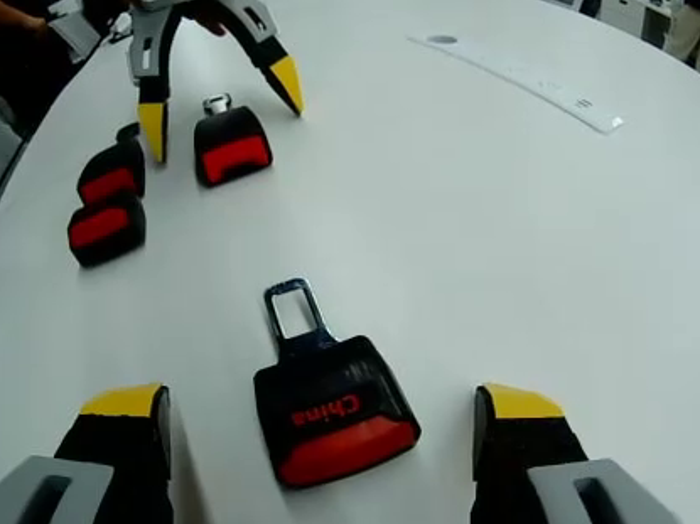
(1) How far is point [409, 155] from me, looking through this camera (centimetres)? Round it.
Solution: roughly 23 cm
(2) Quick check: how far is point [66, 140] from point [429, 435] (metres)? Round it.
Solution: roughly 0.49 m
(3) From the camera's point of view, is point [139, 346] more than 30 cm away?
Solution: no
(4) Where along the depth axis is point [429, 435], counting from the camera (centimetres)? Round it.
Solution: roughly 12 cm
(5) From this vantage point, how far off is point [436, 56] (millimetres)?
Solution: roughly 352 mm
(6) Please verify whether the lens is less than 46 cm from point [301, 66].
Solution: yes
